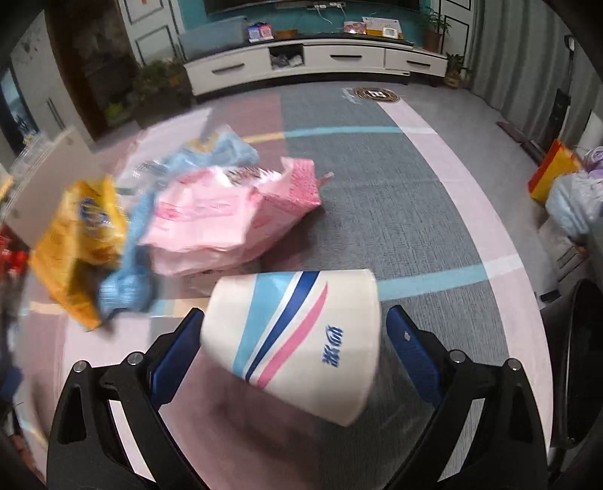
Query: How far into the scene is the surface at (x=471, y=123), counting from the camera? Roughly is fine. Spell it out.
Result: One hundred nine centimetres
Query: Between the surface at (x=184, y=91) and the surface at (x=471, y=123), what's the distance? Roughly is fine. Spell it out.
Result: Two hundred centimetres
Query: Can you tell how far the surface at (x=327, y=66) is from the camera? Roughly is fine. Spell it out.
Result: One hundred thirty centimetres
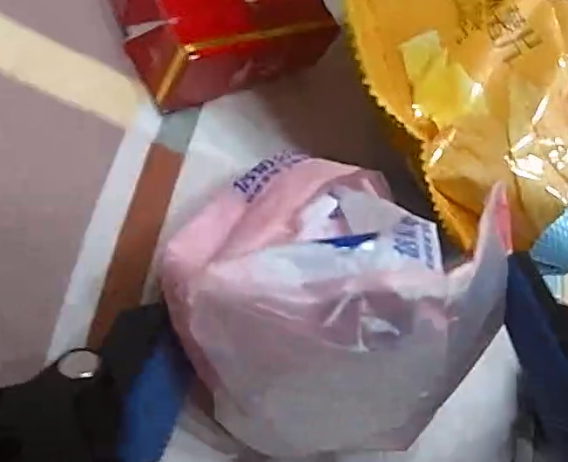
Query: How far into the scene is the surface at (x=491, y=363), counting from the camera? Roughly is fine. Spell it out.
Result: Seventeen centimetres
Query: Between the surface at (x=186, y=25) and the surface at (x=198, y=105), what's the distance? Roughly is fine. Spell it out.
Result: Three centimetres
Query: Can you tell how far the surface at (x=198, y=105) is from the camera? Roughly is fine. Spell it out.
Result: Fifteen centimetres
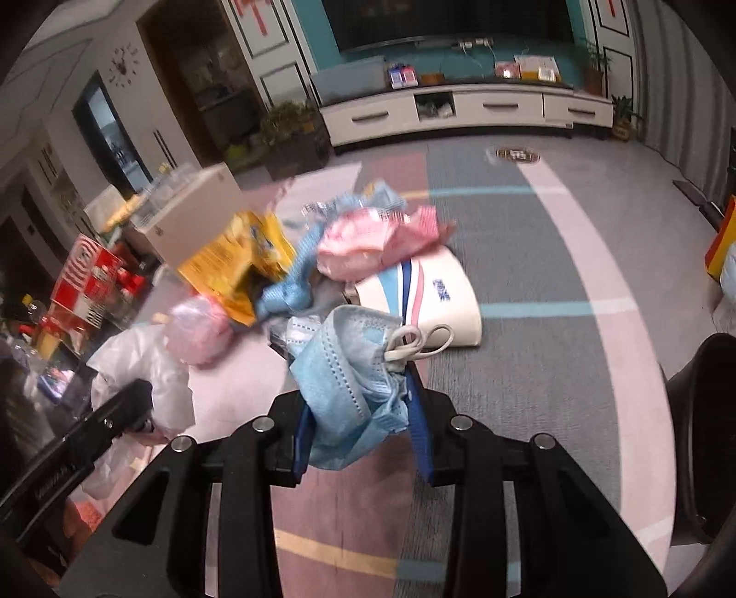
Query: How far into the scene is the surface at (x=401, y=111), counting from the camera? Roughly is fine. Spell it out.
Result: One hundred forty-seven centimetres
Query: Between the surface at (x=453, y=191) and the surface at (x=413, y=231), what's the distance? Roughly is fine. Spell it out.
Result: Twenty centimetres
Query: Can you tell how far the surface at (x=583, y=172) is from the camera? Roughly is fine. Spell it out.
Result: One hundred three centimetres
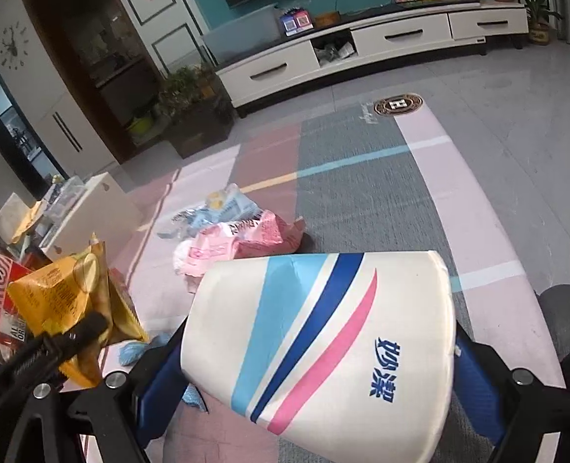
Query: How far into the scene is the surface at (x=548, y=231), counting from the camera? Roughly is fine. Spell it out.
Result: Fifty-seven centimetres
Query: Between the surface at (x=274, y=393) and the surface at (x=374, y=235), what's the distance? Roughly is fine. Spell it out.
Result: Twenty-three centimetres
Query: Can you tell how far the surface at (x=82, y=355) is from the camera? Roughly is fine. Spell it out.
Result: Nineteen centimetres
